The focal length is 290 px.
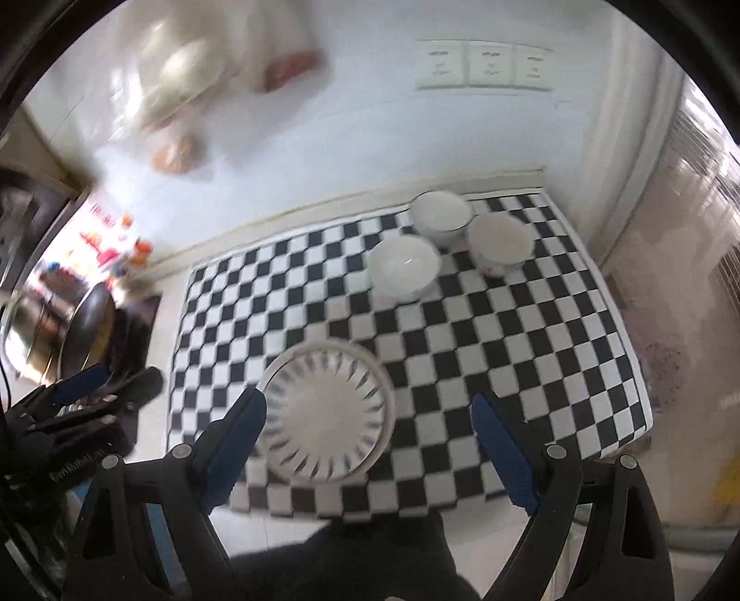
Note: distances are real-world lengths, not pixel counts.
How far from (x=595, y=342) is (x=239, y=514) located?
606mm

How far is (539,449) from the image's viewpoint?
71mm

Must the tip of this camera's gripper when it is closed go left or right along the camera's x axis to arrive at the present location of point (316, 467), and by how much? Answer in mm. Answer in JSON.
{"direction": "left", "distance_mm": 66}

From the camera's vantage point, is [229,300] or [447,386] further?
[229,300]

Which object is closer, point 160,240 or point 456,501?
point 456,501

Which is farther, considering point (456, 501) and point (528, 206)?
point (528, 206)

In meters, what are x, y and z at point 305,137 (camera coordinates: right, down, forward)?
(-0.105, -0.294, 0.406)

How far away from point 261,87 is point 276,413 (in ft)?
1.479

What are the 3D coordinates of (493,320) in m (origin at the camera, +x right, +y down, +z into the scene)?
(0.186, 0.008, 0.400)

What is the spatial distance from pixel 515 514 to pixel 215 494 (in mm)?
372

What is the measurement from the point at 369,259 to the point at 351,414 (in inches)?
9.05

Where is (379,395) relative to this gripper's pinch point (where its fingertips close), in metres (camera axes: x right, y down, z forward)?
(0.012, 0.063, 0.216)

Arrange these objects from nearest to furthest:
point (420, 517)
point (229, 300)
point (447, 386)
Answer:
point (420, 517), point (447, 386), point (229, 300)

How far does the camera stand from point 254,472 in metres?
0.357

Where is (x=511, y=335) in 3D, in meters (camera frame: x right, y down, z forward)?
(0.209, 0.031, 0.382)

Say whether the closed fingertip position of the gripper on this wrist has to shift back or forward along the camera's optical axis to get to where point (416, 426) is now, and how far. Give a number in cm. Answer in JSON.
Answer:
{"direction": "forward", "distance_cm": 22.5}

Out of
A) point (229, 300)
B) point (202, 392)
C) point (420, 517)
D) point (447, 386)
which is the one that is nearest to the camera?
point (420, 517)

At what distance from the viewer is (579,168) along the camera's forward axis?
1.340ft

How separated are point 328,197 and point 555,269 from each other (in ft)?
1.456

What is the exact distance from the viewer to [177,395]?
17.48 inches

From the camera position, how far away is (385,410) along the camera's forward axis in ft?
1.098

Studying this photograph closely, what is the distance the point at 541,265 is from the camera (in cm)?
42.4

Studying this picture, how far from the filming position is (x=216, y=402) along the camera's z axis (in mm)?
424

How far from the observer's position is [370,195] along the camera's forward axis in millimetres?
526

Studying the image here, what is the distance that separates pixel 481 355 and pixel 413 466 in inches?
6.96

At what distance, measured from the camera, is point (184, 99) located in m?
0.220

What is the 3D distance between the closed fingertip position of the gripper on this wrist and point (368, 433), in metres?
0.228
